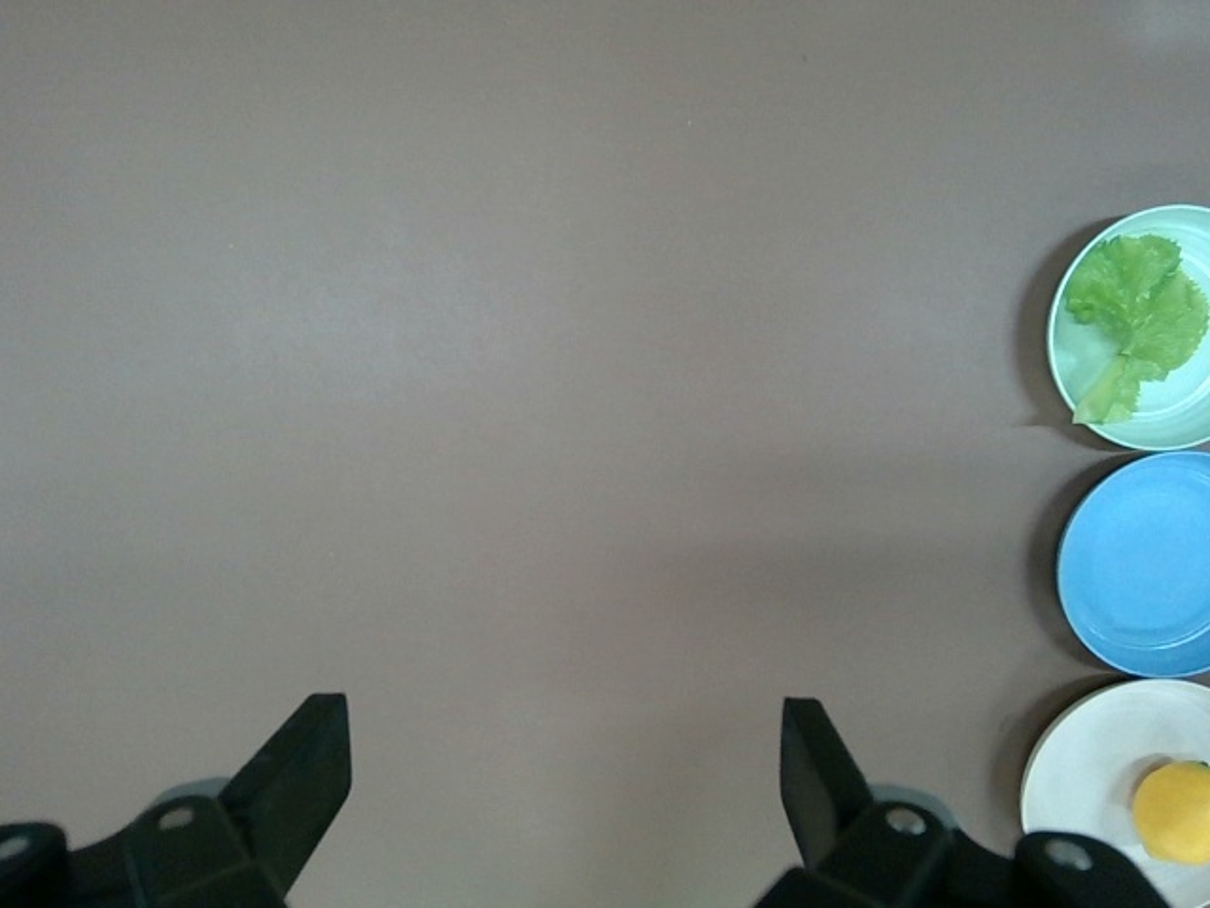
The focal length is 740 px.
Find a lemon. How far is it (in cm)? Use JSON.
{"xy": [1169, 808], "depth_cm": 62.0}
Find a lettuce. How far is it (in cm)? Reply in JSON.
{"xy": [1131, 288], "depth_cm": 59.9}
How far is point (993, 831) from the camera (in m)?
0.67
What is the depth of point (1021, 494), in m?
0.64
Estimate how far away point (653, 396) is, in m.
0.62
